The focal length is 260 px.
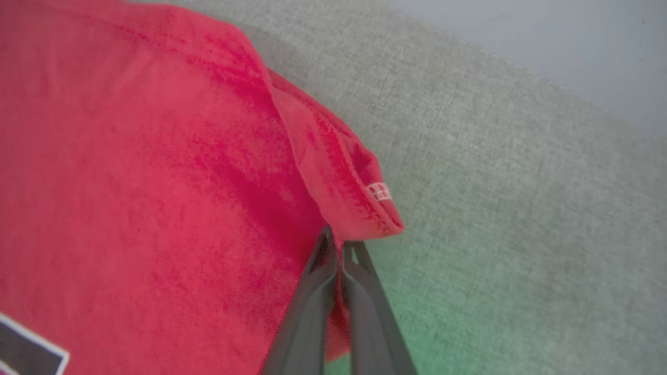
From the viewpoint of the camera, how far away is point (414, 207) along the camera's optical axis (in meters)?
0.122

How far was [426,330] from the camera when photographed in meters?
0.116

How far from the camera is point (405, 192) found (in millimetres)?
124

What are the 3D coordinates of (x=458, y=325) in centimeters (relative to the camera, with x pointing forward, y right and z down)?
(11.5, 5.8, 6.3)

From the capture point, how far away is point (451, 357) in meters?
0.115

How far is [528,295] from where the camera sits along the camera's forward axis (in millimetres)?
116

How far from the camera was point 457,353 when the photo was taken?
114 millimetres

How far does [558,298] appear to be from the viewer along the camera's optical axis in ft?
0.369

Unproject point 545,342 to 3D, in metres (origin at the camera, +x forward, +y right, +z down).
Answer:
(0.117, 0.102, 0.075)

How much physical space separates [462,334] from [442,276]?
0.093 feet

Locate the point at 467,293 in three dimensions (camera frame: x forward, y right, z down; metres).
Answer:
(0.116, 0.062, 0.049)

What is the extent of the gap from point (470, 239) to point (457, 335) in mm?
44

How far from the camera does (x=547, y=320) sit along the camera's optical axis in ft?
0.384

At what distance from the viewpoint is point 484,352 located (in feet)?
0.377
